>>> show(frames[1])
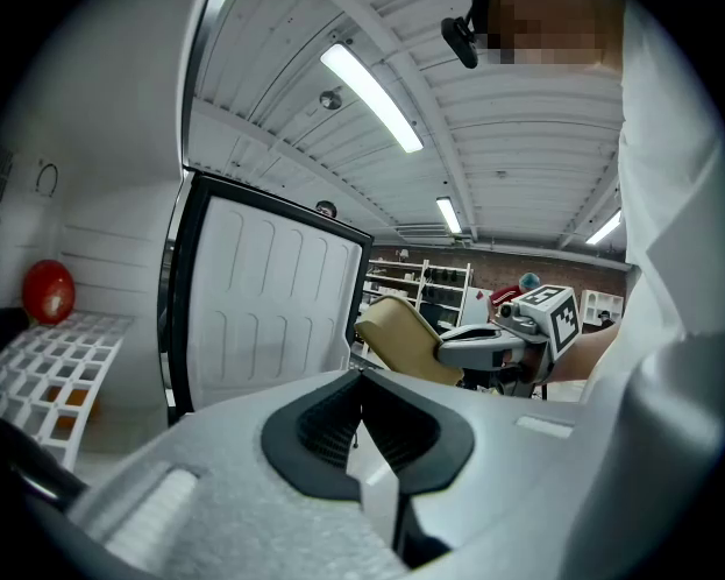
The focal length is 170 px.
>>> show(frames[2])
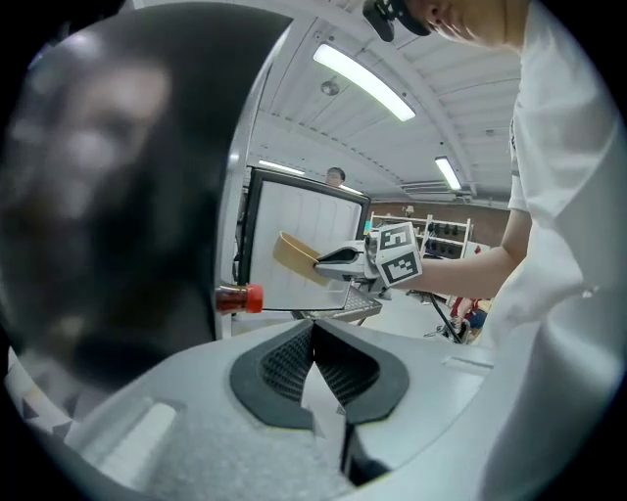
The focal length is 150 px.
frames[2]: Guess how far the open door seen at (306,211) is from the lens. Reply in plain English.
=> From where the picture was taken, the open door seen at (306,211) is about 0.46 metres away.
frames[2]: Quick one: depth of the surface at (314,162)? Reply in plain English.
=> The distance from the camera to the surface at (314,162) is 3.72 metres.
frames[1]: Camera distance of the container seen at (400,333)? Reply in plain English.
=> The camera sees the container seen at (400,333) at a depth of 0.19 metres.
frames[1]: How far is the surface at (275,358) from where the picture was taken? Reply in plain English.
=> The z-distance from the camera to the surface at (275,358) is 0.34 metres.
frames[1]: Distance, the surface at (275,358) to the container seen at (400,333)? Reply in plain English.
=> The surface at (275,358) and the container seen at (400,333) sit about 0.29 metres from each other.
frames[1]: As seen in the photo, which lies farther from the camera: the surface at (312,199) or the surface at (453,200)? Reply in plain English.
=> Between the surface at (312,199) and the surface at (453,200), the more distant from the lens is the surface at (312,199).
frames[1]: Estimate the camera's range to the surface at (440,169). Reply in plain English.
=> The z-distance from the camera to the surface at (440,169) is 2.09 metres.
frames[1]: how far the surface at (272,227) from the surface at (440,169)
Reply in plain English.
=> The real-world distance between the surface at (272,227) and the surface at (440,169) is approximately 2.72 metres.
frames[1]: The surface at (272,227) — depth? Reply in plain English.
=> From where the picture was taken, the surface at (272,227) is about 0.30 metres away.
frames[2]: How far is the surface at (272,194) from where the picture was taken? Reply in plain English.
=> The photo places the surface at (272,194) at a depth of 0.41 metres.
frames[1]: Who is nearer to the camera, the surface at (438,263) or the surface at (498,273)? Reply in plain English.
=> Looking at the surface at (438,263) and the surface at (498,273), the camera sits closer to the surface at (498,273).
